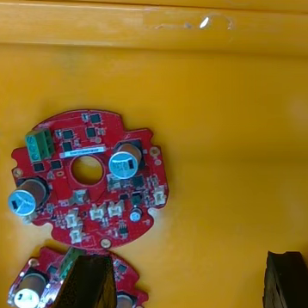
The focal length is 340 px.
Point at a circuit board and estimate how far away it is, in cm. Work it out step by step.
Position in the image: (88, 176)
Edge pixels: (12, 174), (167, 185)
Size in pixels = sqrt((167 - 12)^2 + (185 - 174)^2) = 155 px
Real size ≈ 9.4 cm
Distance from the camera = focal length * real size / size in pixels = 340 * 9.4 / 155 = 20.6 cm
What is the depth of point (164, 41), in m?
0.118
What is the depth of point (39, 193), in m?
0.197
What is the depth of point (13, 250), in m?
0.232
